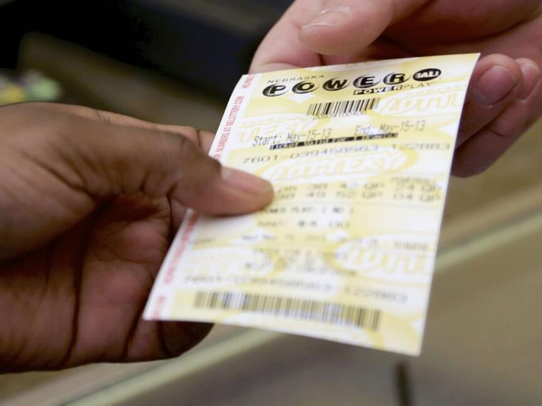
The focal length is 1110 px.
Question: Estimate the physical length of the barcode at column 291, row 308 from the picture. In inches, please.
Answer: Estimated 2.1 in.

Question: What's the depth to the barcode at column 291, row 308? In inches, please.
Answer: About 12.8 in from the camera.

